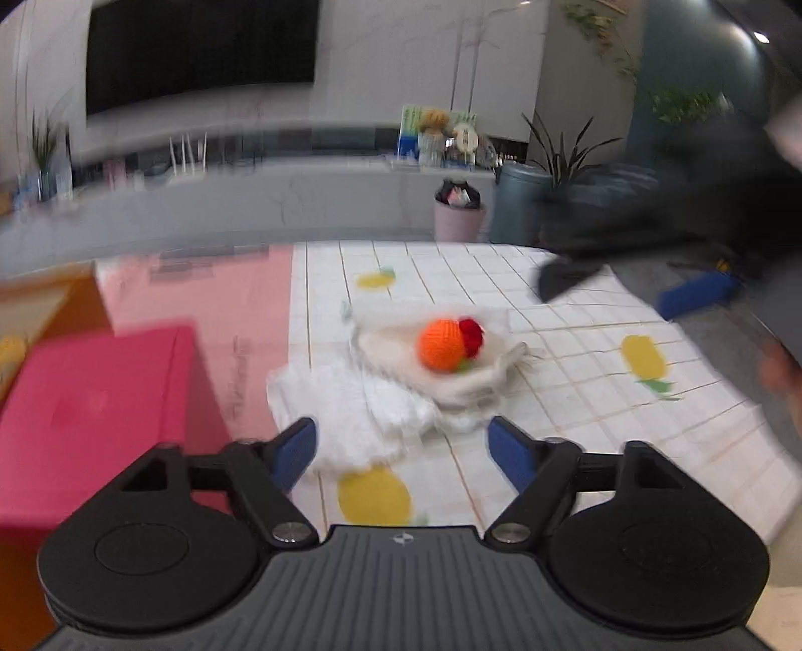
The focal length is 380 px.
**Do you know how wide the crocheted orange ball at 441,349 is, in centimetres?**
roughly 3.8 centimetres

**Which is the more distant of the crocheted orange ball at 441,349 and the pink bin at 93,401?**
the crocheted orange ball

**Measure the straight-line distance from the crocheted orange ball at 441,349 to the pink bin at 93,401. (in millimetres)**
roughly 244 millimetres

